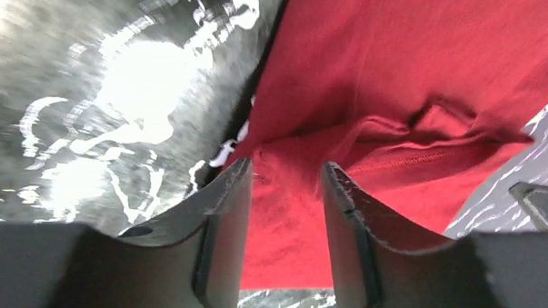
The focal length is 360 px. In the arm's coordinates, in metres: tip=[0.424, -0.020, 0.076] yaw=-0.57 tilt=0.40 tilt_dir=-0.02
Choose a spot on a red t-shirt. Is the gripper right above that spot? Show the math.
Red t-shirt: at (428, 36)
Spot straight below the gripper: (252, 96)
Offset right in the image ≈ 0.103 m
Offset up in the image ≈ 0.023 m
Image right, in the arm's axes = (cos(yaw), sin(yaw)) = (cos(-0.57), sin(-0.57)) = (0.842, -0.540)
Image up, in the arm's axes = (-sin(yaw), cos(yaw)) = (0.540, 0.842)
Move = offset right × image right + offset up × image up = 0.103 × (0.842, -0.540) + 0.023 × (0.540, 0.842) = (0.099, -0.036) m
New position = tip + move = (0.424, -0.020) + (0.099, -0.036) = (0.523, -0.056) m
Distance to move = √(0.099² + (-0.036)²) = 0.105 m
Lined up (within 0.02 m)? 0.105 ≥ 0.02, so no
